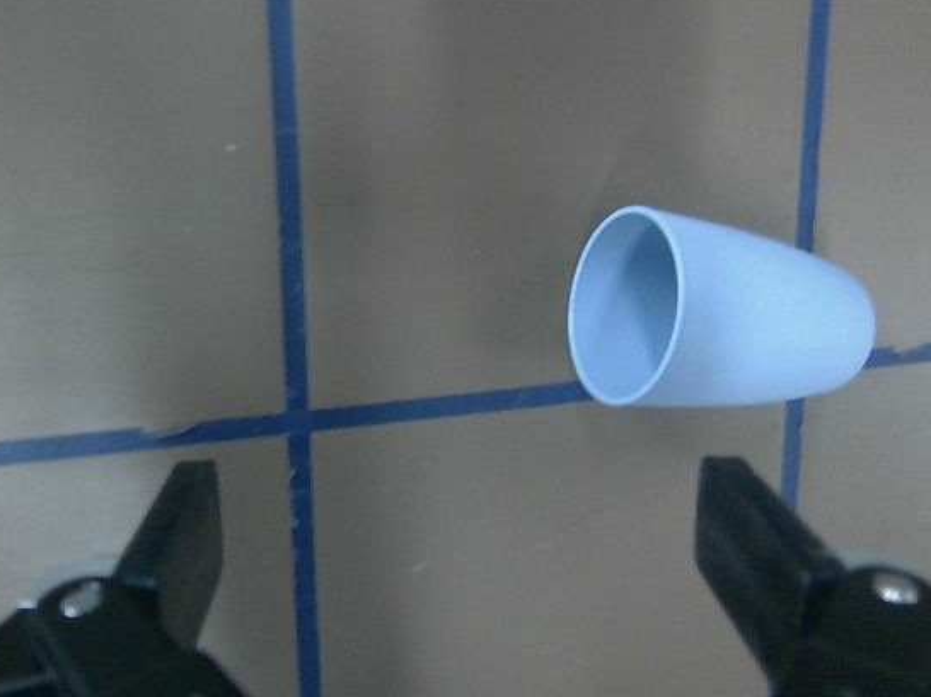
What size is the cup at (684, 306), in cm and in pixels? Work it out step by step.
Real size ≈ 12.2 cm
Endpoints: (568, 306), (872, 306)
Size in the image = 872 - 568 = 304 px
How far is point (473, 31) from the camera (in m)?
0.329
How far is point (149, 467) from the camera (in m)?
0.332
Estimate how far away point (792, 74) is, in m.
0.360
